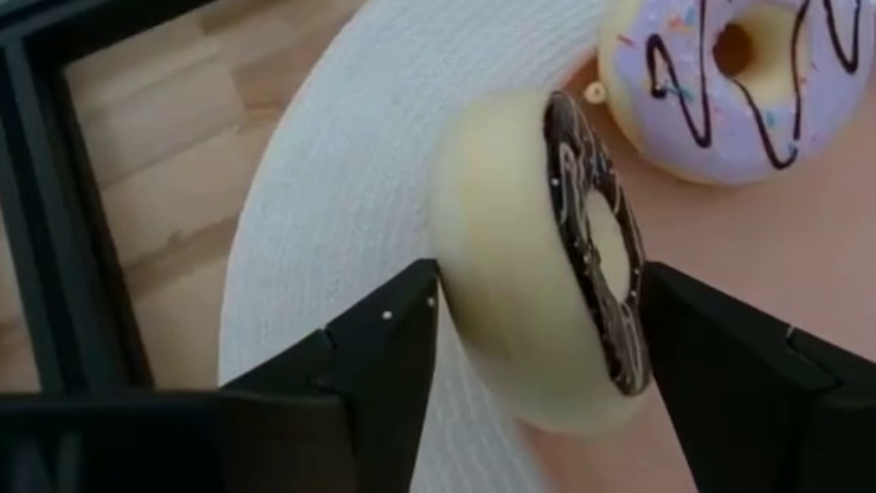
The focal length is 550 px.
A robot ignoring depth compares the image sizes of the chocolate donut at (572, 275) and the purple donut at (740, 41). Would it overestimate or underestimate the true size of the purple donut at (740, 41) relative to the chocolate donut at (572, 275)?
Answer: underestimate
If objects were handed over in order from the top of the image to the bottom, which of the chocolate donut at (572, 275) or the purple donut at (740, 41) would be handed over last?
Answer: the chocolate donut
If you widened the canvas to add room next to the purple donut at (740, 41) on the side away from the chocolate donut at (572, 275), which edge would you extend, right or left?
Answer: right
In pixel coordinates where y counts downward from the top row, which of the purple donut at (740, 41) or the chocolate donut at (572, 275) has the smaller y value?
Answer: the purple donut
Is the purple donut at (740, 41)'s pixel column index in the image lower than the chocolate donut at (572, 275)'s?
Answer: no
